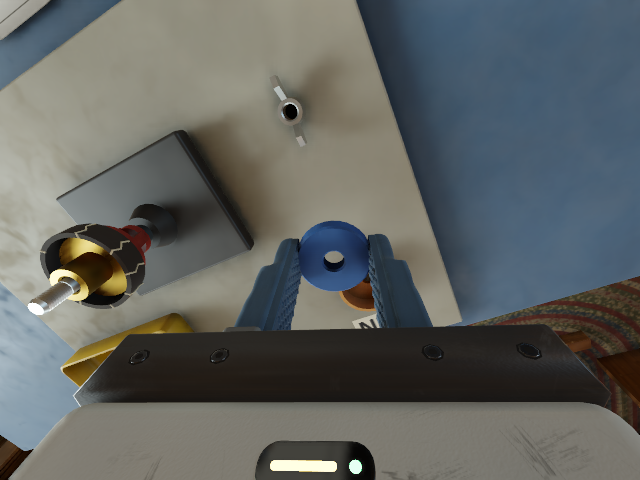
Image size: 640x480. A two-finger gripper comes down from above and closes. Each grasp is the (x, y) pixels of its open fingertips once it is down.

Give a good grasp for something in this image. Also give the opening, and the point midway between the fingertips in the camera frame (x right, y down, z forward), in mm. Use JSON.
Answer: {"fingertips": [[266, 116], [319, 105]], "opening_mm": 40, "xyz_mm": [-20, -95, 214]}

